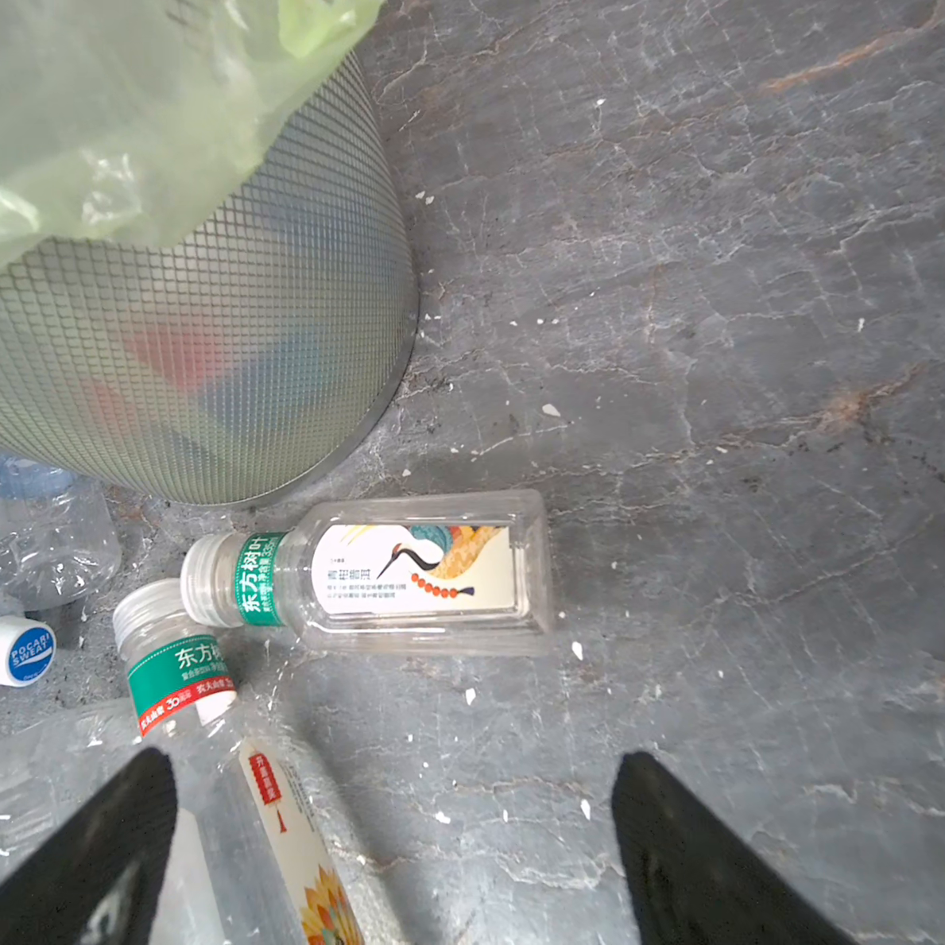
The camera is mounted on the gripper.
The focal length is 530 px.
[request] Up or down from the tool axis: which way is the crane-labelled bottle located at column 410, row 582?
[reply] down
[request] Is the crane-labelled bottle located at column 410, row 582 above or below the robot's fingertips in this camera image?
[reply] above
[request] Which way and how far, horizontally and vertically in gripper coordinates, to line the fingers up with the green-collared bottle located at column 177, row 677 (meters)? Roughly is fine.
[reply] 0.09 left; 0.09 down
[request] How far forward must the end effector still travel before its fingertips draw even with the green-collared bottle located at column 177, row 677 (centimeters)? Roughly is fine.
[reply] 11
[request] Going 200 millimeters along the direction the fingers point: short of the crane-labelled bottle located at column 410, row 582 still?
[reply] no
